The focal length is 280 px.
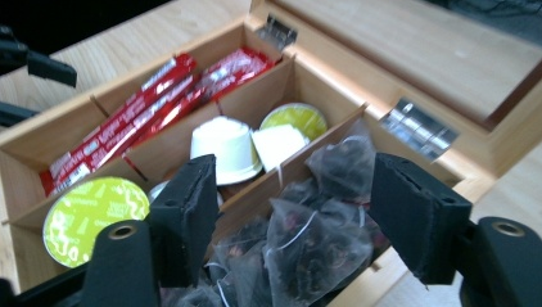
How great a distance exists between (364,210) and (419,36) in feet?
0.886

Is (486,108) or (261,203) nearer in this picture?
(261,203)

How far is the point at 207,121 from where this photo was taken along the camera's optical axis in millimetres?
195

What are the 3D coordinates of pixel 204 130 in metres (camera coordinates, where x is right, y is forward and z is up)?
(-0.043, 0.180, 0.015)

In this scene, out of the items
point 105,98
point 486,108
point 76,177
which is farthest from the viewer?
point 486,108

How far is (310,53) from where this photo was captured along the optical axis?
0.210m

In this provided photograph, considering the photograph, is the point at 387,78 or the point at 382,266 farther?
the point at 387,78

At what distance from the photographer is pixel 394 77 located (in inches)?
6.64

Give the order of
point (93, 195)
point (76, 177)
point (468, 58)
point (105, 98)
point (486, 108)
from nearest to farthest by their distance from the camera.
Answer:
point (93, 195) < point (76, 177) < point (105, 98) < point (486, 108) < point (468, 58)

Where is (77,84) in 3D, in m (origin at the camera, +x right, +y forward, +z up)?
(-0.235, 0.336, 0.084)

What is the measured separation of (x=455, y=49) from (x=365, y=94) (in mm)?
207

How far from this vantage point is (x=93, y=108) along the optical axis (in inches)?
8.31

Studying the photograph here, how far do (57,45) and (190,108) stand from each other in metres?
1.375

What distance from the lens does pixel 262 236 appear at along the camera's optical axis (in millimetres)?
164

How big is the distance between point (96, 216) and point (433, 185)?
0.540ft

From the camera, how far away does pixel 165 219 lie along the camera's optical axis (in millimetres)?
67

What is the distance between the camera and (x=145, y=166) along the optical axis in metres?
0.188

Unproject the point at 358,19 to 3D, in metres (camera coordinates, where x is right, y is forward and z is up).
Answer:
(0.113, 0.355, 0.171)

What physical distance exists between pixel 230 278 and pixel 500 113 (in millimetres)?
159

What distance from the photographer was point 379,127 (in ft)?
0.567

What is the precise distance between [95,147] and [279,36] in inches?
6.52

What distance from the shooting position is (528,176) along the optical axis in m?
0.219

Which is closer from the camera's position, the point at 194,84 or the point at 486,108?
the point at 194,84
